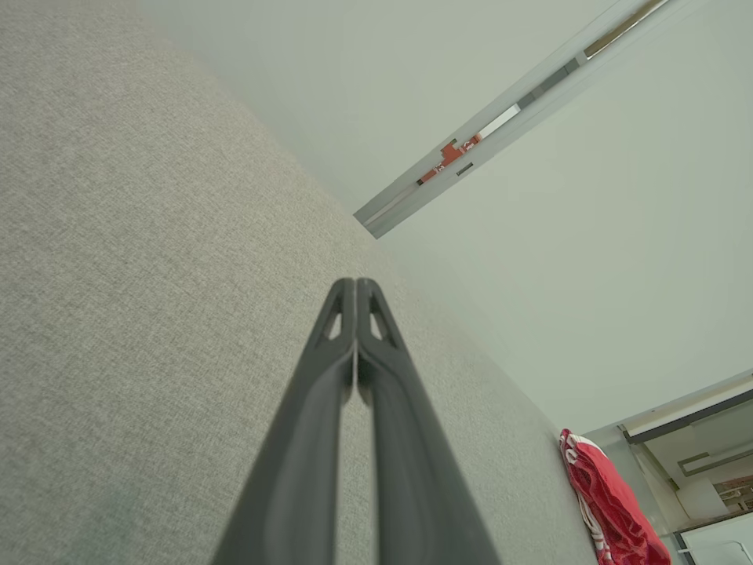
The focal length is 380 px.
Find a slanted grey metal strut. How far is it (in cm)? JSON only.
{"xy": [261, 528], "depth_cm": 4.9}
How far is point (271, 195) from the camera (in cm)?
34.8
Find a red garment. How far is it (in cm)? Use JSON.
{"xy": [627, 542], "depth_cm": 47.1}
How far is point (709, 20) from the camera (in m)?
0.583
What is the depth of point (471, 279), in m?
0.891
